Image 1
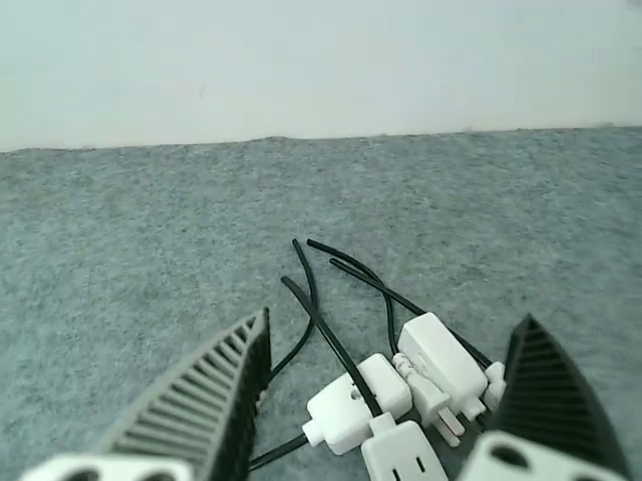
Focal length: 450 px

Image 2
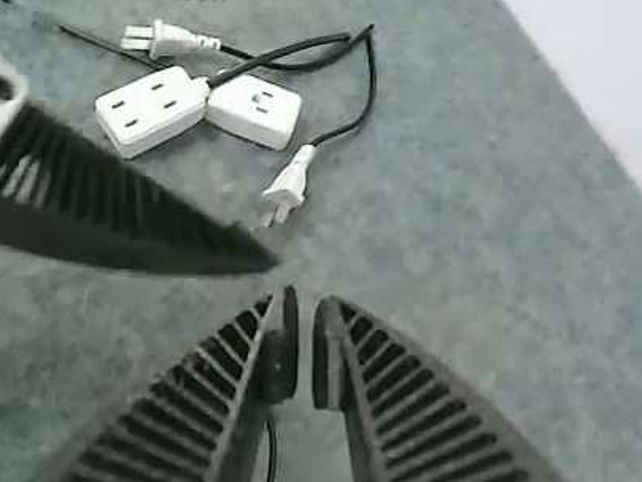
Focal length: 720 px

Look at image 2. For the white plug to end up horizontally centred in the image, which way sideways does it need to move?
right
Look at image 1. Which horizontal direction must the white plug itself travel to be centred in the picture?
left
